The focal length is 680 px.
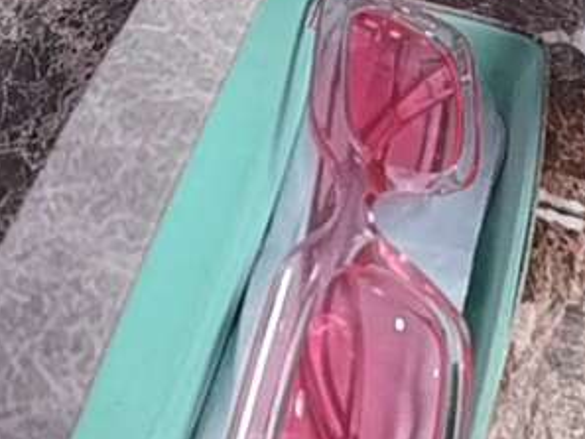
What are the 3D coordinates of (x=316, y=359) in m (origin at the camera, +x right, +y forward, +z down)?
(0.005, 0.127, 0.027)

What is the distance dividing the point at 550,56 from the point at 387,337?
0.390ft

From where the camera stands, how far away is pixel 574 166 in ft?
0.58

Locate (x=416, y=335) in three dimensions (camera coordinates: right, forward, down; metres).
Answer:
(0.024, 0.129, 0.023)

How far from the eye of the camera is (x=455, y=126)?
0.530ft

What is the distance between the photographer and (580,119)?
0.609ft

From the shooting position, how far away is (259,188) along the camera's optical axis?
5.56 inches

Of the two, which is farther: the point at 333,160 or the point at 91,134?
the point at 333,160

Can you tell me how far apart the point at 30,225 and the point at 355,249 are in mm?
76

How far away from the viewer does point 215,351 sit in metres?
0.13

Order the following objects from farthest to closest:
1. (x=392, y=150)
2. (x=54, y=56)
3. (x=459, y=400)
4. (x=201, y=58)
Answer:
(x=54, y=56), (x=392, y=150), (x=459, y=400), (x=201, y=58)

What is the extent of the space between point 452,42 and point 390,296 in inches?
3.14

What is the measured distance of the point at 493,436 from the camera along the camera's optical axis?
0.469 ft

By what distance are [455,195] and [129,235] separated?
0.365 ft

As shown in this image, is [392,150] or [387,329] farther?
[392,150]

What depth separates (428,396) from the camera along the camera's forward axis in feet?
0.41

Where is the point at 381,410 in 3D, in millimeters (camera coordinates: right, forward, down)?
(17, 123, 36)

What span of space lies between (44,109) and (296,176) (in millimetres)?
84

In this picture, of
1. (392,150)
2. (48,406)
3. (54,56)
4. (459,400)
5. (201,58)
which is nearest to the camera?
(48,406)

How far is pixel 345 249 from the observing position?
0.14m

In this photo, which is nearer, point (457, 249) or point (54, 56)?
point (457, 249)

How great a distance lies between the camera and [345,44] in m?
0.16
